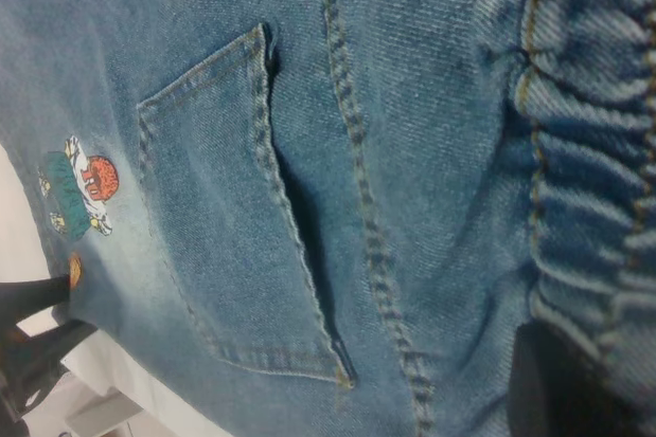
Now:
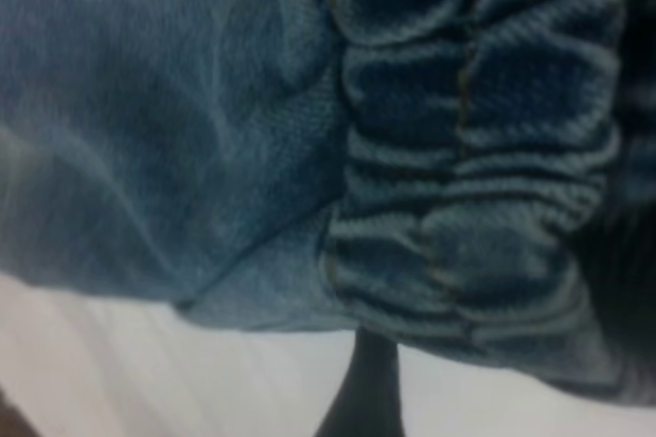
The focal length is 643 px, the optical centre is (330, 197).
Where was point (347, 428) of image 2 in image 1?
on the gripper
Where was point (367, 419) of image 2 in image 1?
on the gripper
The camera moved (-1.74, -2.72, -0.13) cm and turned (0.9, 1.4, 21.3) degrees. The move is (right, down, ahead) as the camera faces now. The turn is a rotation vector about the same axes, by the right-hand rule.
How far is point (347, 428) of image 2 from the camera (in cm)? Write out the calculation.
In image 1: it moves with the camera, so can't triangulate
Estimated depth ≈ 8.9 cm
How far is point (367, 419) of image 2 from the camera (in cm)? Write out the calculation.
In image 1: it moves with the camera, so can't triangulate
Estimated depth ≈ 9.1 cm
